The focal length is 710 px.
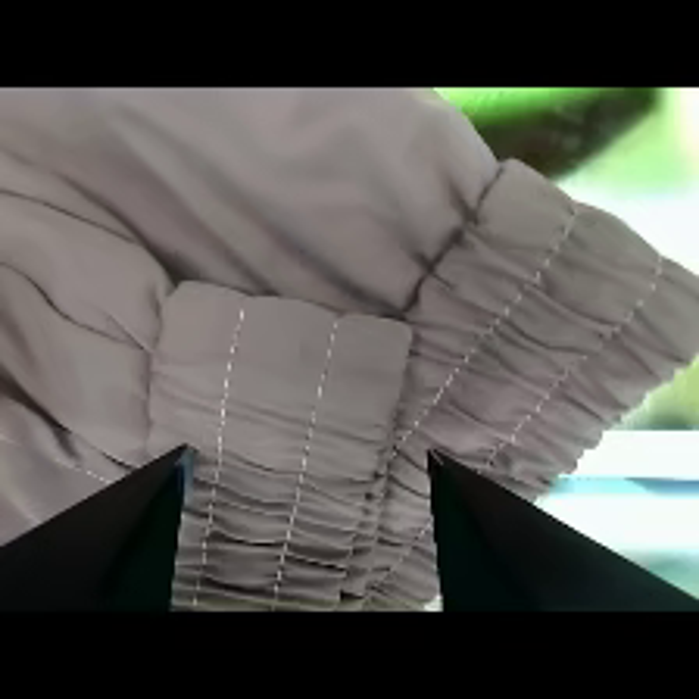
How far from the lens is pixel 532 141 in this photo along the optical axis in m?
0.15

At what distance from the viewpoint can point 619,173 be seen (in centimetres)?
14.8

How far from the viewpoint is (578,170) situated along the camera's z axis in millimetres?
150

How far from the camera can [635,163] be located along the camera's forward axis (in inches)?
5.77

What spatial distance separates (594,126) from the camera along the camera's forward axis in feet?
0.48

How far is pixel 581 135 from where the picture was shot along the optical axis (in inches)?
5.79

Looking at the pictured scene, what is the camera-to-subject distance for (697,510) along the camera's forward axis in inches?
6.80

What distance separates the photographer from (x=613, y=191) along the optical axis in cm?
15.0

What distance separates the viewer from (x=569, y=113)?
14.6 centimetres
